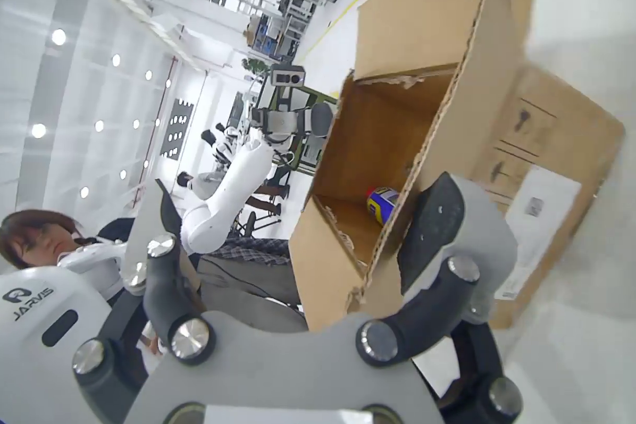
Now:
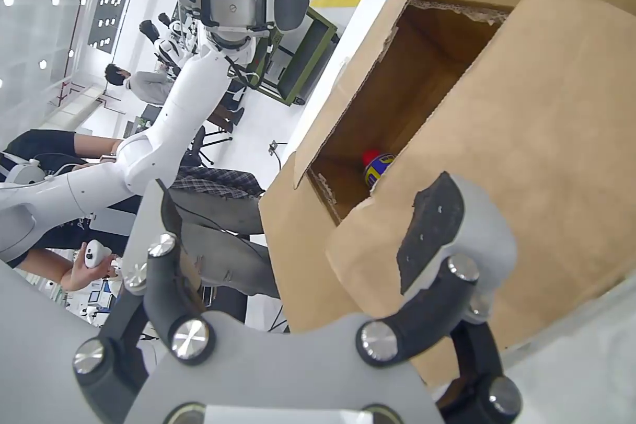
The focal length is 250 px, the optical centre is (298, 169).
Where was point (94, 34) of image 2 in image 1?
[165, 147]
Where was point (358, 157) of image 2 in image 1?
[363, 195]
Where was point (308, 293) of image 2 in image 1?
[319, 291]
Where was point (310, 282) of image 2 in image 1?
[321, 283]
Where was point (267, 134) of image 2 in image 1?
hidden
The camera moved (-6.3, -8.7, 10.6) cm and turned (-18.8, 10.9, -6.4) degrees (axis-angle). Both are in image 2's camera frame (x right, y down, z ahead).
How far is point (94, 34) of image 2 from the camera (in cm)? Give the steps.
Same point in image 1: (165, 147)
Lens distortion: too large to triangulate
Estimated depth ≈ 495.2 cm
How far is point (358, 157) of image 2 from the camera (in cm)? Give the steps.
Same point in image 1: (363, 195)
Lens distortion: small
Corrected for the turn = (363, 195) rotated by (18.8, -10.9, 6.4) degrees = (316, 117)
Parallax in x = 316 - 358 = -42 px
Pixels from centre = 316 - 298 = 18 px
Depth = (focal length · move right - pixels from centre · move ahead) / parallax = (250 · (-6.3) - 18 · 10.6) / (-42) = (-1575 - 190.8) / (-42) = -1765.8 / (-42) = 42.0 cm
